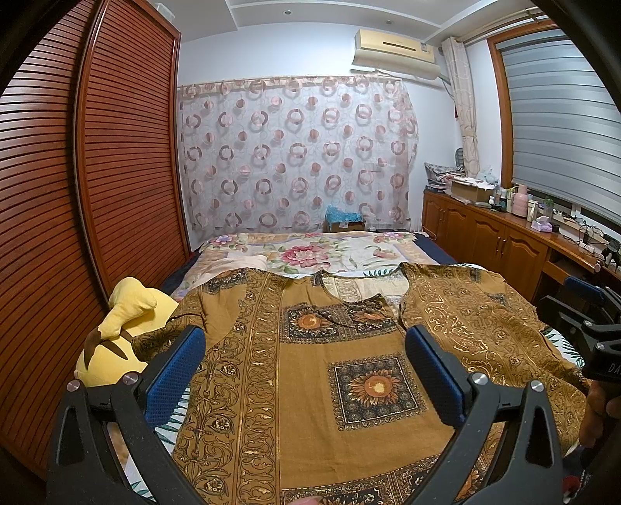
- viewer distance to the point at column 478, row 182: 139 cm
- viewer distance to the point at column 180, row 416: 18 cm
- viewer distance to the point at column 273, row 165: 186 cm
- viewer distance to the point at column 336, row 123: 175 cm
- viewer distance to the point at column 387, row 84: 159 cm
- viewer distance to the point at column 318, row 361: 27 cm
